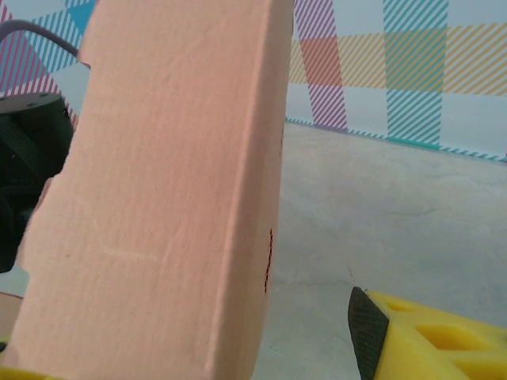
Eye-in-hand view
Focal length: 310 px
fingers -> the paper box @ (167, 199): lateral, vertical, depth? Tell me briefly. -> The fingertips need to go 0.015 m to the left, 0.048 m up and 0.021 m back.
